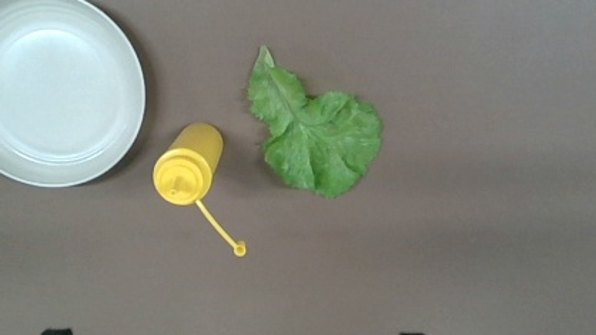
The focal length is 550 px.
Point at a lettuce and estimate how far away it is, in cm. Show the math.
Pixel: (322, 146)
Endpoints: (250, 101), (368, 166)
Apparent size = sqrt((368 - 250)^2 + (166 - 101)^2) = 135 px
Real size: about 14.3 cm
Distance = focal length * real size / apparent size = 550 * 14.3 / 135 = 58.3 cm
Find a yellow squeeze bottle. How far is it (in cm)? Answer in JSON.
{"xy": [183, 171], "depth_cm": 43.5}
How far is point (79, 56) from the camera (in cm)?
55.6
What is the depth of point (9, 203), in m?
0.595
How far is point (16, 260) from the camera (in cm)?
60.9
